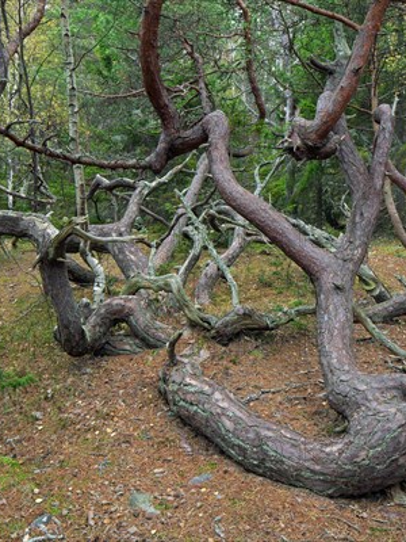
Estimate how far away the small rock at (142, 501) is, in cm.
344.7
